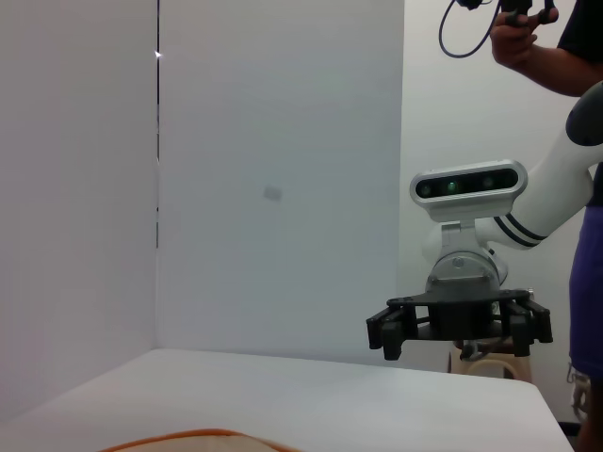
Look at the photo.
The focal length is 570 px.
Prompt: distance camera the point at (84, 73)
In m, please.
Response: The point at (84, 73) is at a depth of 0.741 metres.

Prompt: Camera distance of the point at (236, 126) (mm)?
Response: From the lens, the point at (236, 126) is about 907 millimetres away.

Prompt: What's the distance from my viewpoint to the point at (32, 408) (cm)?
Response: From where the picture was taken, the point at (32, 408) is about 68.1 centimetres away.

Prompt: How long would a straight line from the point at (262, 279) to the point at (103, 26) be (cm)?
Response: The vector from the point at (262, 279) to the point at (103, 26) has a length of 43.1 centimetres.

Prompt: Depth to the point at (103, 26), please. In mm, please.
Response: The depth of the point at (103, 26) is 773 millimetres.

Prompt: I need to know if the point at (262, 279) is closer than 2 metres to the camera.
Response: Yes.

